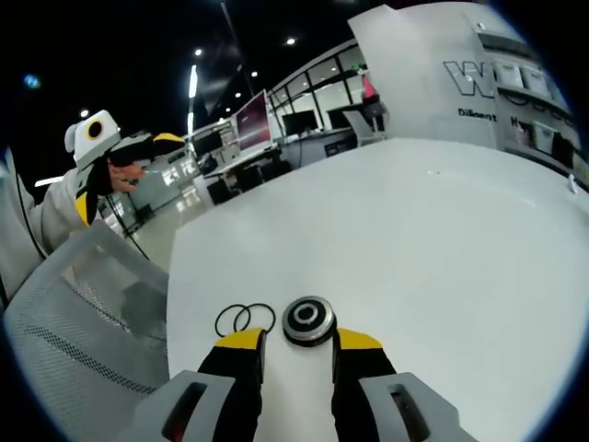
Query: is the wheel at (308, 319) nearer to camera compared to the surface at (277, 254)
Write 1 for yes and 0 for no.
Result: 1
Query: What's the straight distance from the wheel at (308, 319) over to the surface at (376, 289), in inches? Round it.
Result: 3 inches
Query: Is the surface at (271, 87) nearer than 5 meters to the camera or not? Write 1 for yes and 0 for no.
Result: 1
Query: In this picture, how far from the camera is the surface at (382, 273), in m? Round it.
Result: 0.18 meters
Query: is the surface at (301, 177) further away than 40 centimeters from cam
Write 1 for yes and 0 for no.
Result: 1
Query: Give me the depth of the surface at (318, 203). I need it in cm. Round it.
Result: 37 centimeters
